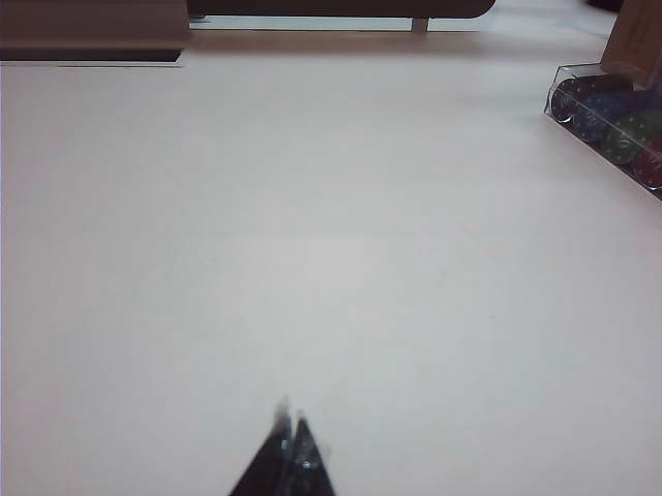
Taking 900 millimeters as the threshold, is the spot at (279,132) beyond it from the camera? No
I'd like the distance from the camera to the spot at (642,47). 479 millimeters
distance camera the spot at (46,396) 224 millimeters
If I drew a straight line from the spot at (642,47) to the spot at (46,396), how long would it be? 585 millimeters
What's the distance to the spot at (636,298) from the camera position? 283 millimeters
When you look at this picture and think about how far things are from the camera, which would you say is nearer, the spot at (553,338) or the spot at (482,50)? The spot at (553,338)
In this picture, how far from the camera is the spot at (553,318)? 269 millimeters
